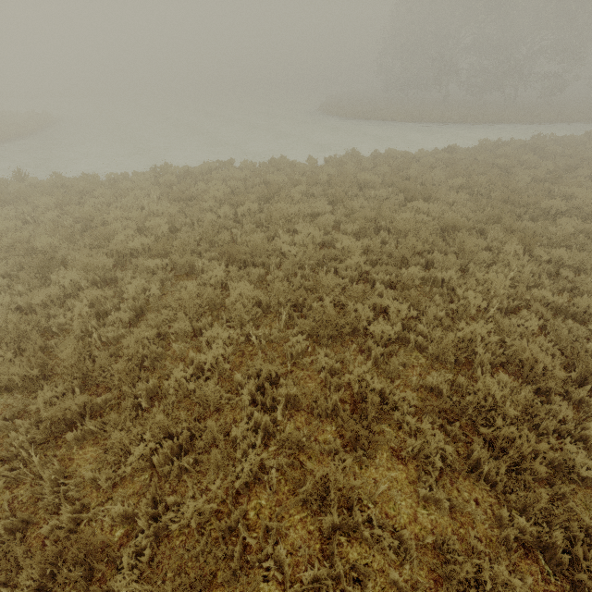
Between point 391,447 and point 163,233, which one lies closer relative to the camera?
point 391,447

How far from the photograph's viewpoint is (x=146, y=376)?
14.5ft

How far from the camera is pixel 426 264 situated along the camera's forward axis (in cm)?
709

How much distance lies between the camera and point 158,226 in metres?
8.29

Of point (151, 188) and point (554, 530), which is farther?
point (151, 188)

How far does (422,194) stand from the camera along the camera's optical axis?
34.0 ft

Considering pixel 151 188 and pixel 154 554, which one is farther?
pixel 151 188

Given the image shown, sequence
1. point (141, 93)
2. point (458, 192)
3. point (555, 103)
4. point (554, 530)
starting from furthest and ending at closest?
1. point (141, 93)
2. point (555, 103)
3. point (458, 192)
4. point (554, 530)

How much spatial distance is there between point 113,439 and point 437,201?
10815 millimetres

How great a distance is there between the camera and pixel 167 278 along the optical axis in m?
6.71

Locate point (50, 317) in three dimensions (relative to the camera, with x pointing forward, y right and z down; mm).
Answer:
(5770, -4787, 424)

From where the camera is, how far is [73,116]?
32.7 meters

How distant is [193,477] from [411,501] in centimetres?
245

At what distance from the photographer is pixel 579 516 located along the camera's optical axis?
321cm

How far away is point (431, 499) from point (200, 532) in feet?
8.08

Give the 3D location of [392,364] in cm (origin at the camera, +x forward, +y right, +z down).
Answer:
(457, 149, 106)

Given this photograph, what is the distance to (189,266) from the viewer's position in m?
6.99

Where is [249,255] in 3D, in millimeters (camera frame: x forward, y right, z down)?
(6953, -1097, -945)

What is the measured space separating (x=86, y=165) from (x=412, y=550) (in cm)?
2092

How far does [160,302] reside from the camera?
5758mm

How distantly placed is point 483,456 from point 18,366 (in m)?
6.06

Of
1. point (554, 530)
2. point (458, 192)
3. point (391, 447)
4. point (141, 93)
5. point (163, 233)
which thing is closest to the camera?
point (554, 530)
